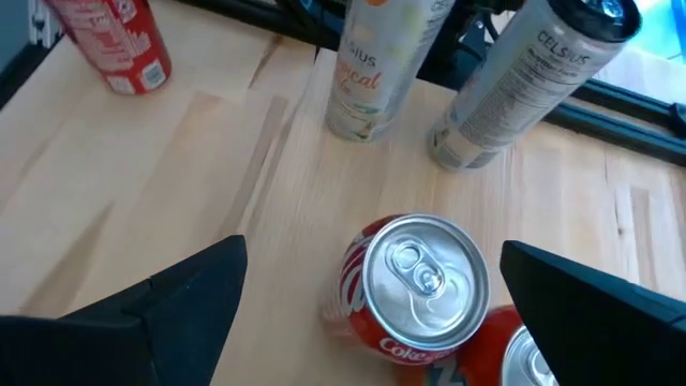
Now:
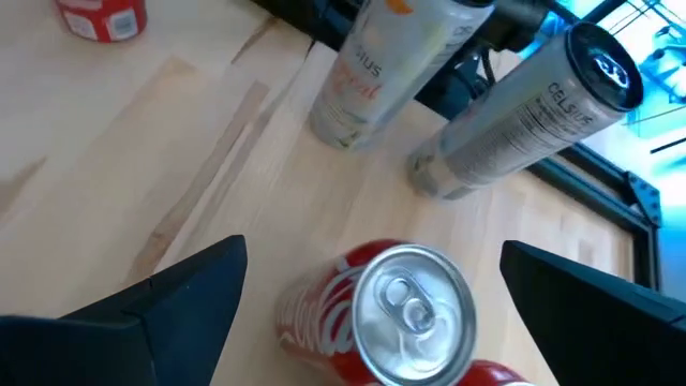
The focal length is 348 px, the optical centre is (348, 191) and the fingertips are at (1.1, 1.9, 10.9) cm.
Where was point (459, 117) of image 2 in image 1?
[465, 86]
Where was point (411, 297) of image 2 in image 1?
[420, 262]
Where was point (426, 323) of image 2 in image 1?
[435, 284]
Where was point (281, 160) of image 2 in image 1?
[307, 163]
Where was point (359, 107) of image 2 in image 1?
[366, 99]
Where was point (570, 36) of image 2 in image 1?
out of view
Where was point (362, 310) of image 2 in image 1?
[373, 274]
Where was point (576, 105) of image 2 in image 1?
[568, 47]
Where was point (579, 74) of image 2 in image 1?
[564, 16]
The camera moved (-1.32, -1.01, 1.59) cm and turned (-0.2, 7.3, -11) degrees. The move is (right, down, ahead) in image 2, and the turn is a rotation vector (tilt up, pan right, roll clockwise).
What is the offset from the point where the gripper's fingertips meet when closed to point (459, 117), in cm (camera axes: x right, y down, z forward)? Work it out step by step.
Match in image 1: (465, 86)
Lens distortion: small
With the camera's turn undone = (465, 86) rotated by (0.2, -7.3, 11) degrees = (435, 108)
Disparity in x = 435 - 459 = -24 px
Pixels from centre = 435 - 348 = 87 px
Depth = (focal length * move right - pixels from centre * move ahead) / disparity = (348 * (-1.32) - 87 * 1.59) / (-24) = (-459.36 - 138.33) / (-24) = -597.69 / (-24) = 24.9 cm
Right of the camera = (x - centre x) * depth / focal length = (459 - 348) * 24.9 / 348 = 7.9 cm
Down from the camera = (y - centre y) * depth / focal length = (117 - 191) * 24.9 / 348 = -5.3 cm
From the fingertips = (right, down, depth) - fingertips = (7.9, -5.3, 24.9) - (1.1, 1.9, 10.9) = (6.8, -7.2, 14.0) cm
Would closing now pinch that exact spot? no
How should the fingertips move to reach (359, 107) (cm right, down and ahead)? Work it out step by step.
Match in image 1: (366, 99)
Lens distortion: small
With the camera's turn undone = (366, 99) rotated by (0.2, -7.3, 11) degrees = (339, 99)
Disparity in x = 339 - 359 = -20 px
Pixels from centre = 339 - 348 = -9 px
Depth = (focal length * move right - pixels from centre * move ahead) / disparity = (348 * (-1.32) - (-9) * 1.59) / (-20) = (-459.36 - (-14.31)) / (-20) = -445.05 / (-20) = 22.3 cm
Right of the camera = (x - centre x) * depth / focal length = (359 - 348) * 22.3 / 348 = 0.7 cm
Down from the camera = (y - centre y) * depth / focal length = (107 - 191) * 22.3 / 348 = -5.4 cm
From the fingertips = (right, down, depth) - fingertips = (0.7, -5.4, 22.3) - (1.1, 1.9, 10.9) = (-0.4, -7.3, 11.4) cm
Would closing now pinch that exact spot? no
